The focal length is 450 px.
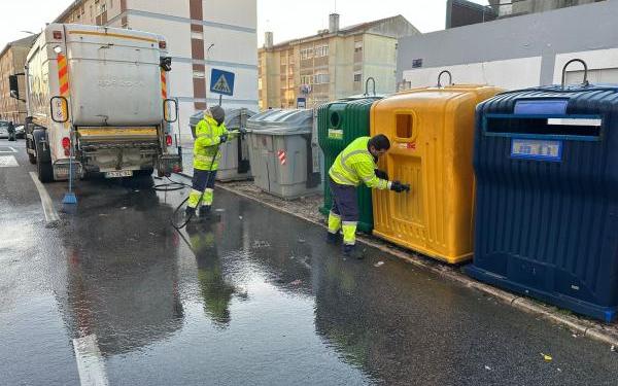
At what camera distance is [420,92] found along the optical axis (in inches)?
191

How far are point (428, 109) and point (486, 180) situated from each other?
0.92 m

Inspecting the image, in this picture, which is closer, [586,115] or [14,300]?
[586,115]

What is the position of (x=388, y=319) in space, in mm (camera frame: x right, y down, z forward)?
(639, 1015, 3586)

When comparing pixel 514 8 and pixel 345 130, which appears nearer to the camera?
pixel 345 130

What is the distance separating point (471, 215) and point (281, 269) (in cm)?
205

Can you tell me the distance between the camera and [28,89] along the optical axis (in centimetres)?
1136

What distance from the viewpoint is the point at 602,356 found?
3014 mm

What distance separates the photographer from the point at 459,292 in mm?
4090

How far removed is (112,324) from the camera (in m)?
3.49

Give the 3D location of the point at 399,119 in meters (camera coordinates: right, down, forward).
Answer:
(1.00, -0.81, 4.95)

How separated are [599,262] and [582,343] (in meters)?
0.62

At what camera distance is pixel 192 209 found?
6629mm

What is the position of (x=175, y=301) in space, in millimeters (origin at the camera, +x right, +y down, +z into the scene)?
(-1177, 954, 3949)

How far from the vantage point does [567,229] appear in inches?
138

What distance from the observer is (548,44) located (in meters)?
12.5

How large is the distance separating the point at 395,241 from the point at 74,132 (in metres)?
5.98

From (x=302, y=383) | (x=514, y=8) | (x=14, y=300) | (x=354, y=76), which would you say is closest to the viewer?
(x=302, y=383)

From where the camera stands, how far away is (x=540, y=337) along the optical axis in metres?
3.29

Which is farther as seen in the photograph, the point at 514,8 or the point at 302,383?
the point at 514,8

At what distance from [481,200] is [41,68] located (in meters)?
8.40

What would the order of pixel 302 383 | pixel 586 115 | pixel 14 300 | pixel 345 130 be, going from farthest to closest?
pixel 345 130
pixel 14 300
pixel 586 115
pixel 302 383

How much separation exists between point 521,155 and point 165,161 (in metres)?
6.51
